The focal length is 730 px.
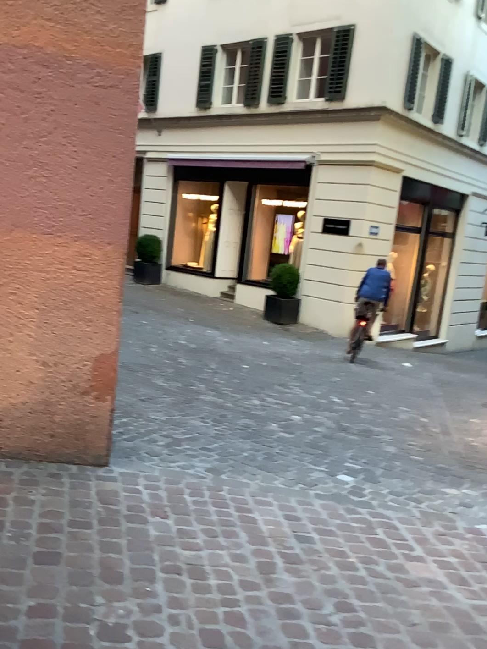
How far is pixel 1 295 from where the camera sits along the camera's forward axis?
3.25 m

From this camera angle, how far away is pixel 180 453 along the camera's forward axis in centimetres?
393

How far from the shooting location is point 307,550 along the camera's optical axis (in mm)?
2940

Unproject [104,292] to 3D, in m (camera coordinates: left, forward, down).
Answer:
(0.64, 3.38, -0.15)

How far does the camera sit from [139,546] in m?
2.70

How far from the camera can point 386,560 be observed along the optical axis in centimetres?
296

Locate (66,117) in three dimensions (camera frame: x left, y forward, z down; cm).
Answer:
(77, 323, -91)

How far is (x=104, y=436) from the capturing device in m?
3.56

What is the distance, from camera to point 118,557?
258 centimetres

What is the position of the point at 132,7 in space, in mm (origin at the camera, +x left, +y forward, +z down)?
(479, 3190, -1367)

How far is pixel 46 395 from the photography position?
133 inches

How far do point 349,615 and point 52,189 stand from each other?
215 cm

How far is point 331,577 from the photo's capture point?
8.96ft
